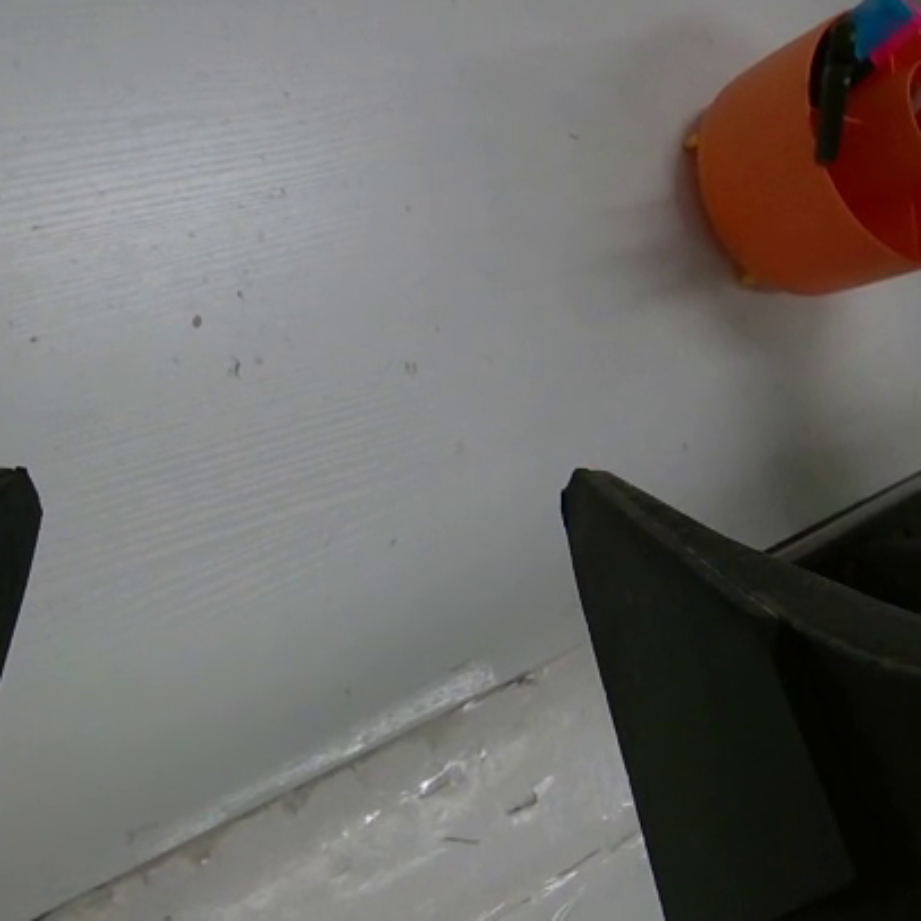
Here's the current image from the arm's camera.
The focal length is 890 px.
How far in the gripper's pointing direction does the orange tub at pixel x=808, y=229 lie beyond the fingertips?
277 millimetres.

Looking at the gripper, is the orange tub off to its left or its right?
Right.

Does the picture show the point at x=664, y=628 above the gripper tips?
No.

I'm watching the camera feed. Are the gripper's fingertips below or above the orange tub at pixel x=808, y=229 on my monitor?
Below.

